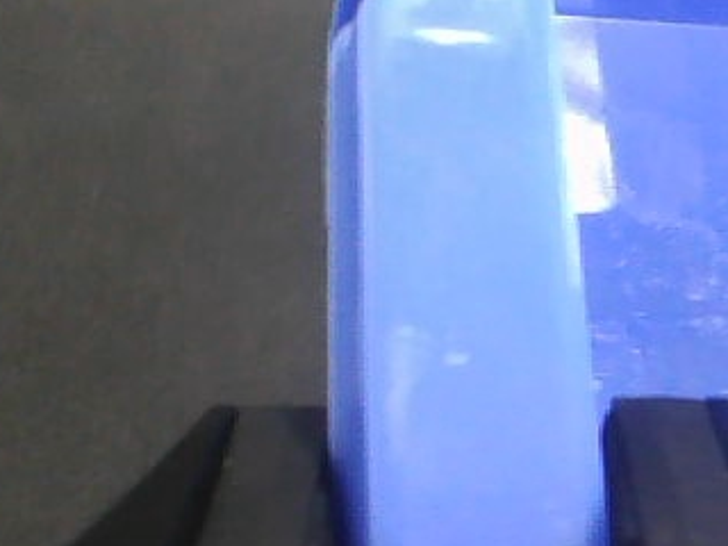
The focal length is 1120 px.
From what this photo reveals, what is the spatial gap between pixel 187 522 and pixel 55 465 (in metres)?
0.37

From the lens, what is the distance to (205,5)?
1.718ft

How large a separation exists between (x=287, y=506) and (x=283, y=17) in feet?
1.41

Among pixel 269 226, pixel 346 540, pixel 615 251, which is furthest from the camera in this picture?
pixel 269 226

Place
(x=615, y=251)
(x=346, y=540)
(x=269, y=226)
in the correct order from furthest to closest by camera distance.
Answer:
(x=269, y=226) → (x=615, y=251) → (x=346, y=540)

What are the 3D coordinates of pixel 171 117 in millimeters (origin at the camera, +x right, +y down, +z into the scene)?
(-85, -69, 505)

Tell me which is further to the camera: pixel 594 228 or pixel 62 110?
pixel 62 110

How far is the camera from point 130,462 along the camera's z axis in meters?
0.45

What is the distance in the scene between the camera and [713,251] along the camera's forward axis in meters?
0.30

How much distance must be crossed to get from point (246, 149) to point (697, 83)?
0.23m

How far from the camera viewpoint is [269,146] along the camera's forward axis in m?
0.49

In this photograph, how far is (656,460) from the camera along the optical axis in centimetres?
9.5

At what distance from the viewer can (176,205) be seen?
0.49 metres

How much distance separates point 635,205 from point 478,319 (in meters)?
0.22

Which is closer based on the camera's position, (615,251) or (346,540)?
(346,540)

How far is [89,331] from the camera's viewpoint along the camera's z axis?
1.531 ft

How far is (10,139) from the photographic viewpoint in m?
0.50

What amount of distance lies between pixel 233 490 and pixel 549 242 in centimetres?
3.4

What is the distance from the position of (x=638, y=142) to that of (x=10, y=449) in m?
0.27

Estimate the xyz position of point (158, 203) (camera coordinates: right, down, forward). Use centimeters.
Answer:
(-8.7, -3.0, 49.0)

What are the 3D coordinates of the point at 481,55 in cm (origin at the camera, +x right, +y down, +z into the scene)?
(1.1, -2.1, 10.8)

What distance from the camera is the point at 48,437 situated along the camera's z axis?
44.8cm

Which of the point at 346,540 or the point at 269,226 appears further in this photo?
the point at 269,226
